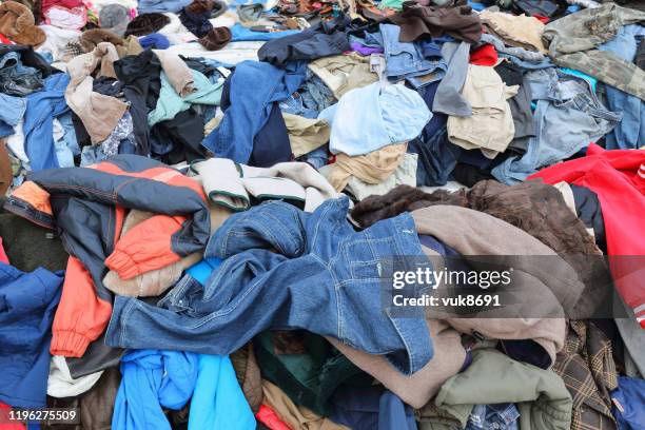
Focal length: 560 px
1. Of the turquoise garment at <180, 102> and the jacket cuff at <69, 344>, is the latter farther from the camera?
no
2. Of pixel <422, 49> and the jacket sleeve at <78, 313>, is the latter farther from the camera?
no
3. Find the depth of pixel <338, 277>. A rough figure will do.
I'd estimate 116 centimetres.
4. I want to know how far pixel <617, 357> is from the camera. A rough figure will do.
That's 132 centimetres.
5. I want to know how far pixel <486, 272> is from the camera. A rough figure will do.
118 centimetres.
